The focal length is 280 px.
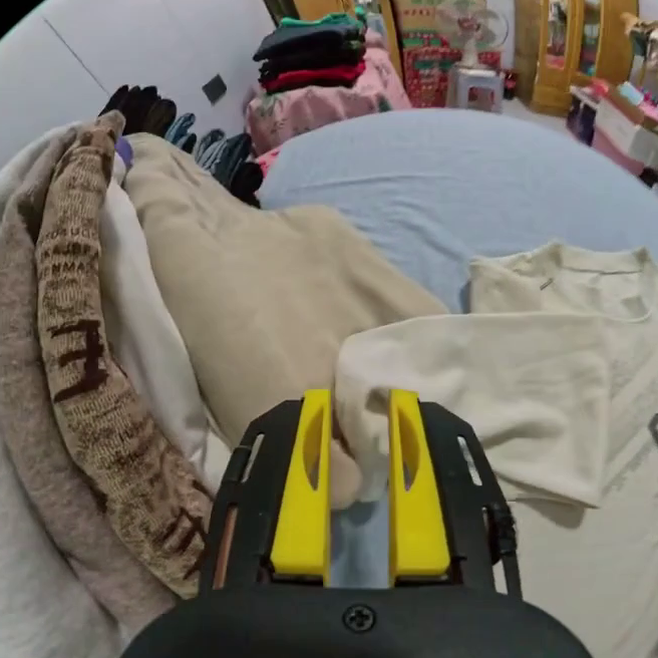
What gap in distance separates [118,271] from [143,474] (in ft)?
0.46

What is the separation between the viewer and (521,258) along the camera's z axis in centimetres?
35.5

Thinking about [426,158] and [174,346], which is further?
[426,158]

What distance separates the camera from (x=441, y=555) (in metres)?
0.05

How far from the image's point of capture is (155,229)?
21.4 cm

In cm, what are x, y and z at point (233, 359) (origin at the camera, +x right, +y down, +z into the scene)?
(-7.1, 2.0, 20.4)

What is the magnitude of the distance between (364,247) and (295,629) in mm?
414

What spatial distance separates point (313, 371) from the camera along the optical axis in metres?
0.29

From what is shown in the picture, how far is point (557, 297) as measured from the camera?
321mm

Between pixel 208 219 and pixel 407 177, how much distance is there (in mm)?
373

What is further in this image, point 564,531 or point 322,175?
point 322,175

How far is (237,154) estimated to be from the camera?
0.46 m

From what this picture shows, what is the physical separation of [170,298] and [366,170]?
0.49 meters

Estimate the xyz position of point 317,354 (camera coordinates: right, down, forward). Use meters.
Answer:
(-0.013, 0.027, 0.308)

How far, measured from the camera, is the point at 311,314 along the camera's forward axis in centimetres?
34.9

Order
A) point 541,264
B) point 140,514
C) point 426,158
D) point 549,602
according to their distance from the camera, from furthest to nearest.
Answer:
point 426,158 → point 541,264 → point 549,602 → point 140,514

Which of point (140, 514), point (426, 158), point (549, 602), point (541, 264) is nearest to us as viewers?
point (140, 514)

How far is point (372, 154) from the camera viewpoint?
56.7 centimetres

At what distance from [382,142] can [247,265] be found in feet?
1.52

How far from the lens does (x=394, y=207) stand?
47.3 centimetres

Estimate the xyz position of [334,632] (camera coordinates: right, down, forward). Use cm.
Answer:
(-0.1, 5.4, 3.2)

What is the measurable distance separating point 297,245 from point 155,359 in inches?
11.32

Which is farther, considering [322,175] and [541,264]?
[322,175]
